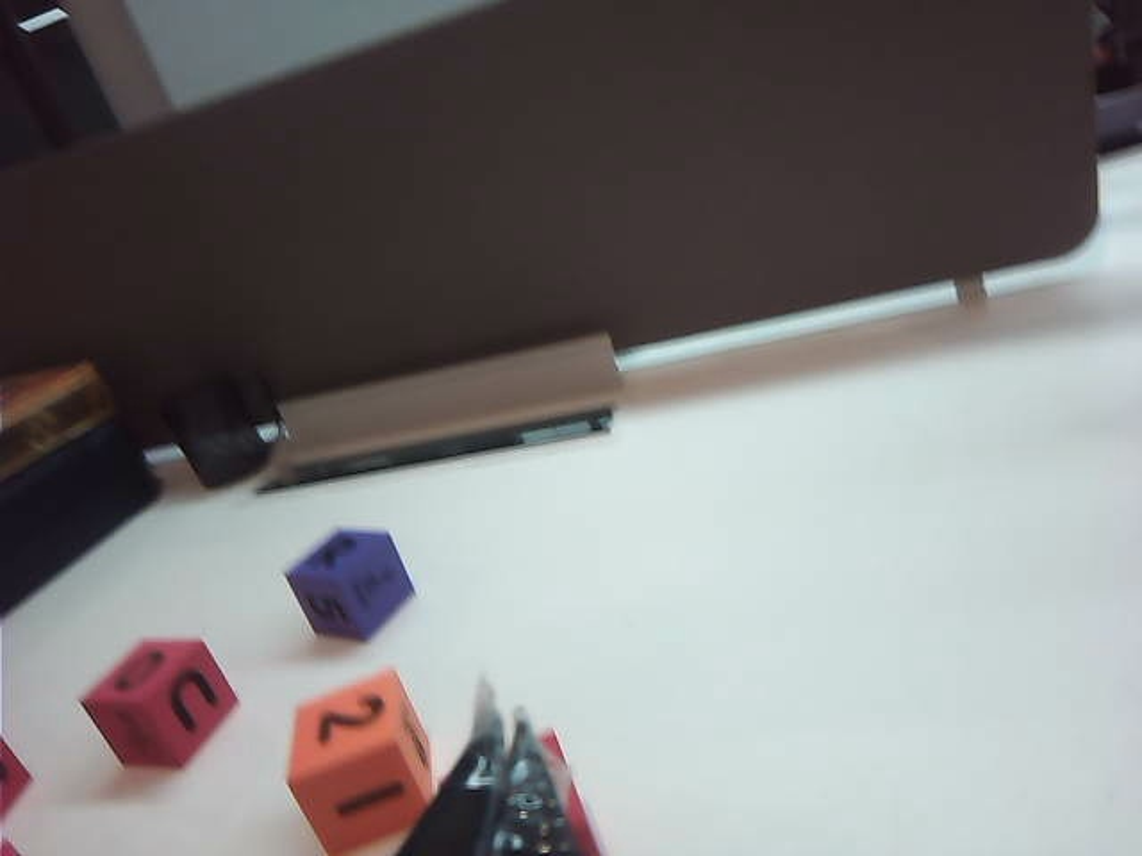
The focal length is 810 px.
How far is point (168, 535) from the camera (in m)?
0.780
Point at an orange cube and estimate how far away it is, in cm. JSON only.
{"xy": [361, 757], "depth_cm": 36.0}
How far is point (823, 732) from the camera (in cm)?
36.1
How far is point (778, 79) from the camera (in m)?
0.650
